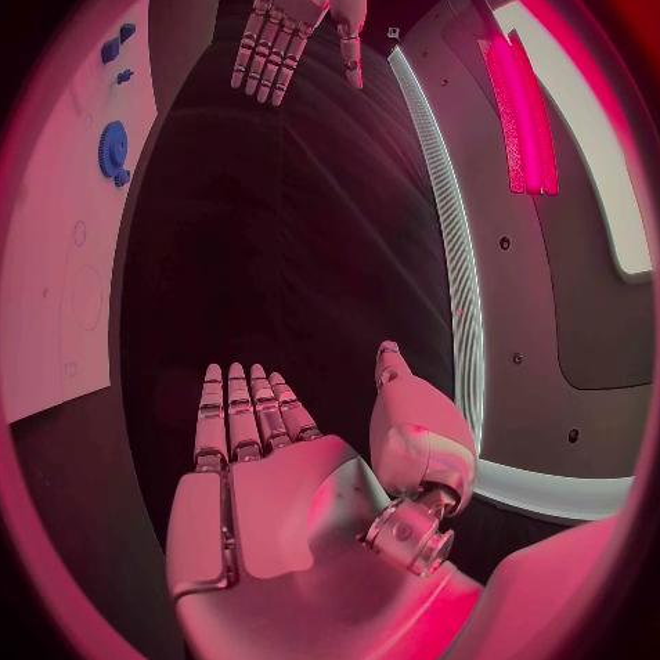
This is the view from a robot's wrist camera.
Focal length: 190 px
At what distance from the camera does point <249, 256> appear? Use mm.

548

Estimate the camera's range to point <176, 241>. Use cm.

41.9

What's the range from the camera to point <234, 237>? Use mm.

525

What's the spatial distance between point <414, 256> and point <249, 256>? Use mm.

983

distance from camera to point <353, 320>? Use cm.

75.4

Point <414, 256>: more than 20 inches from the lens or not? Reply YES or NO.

YES

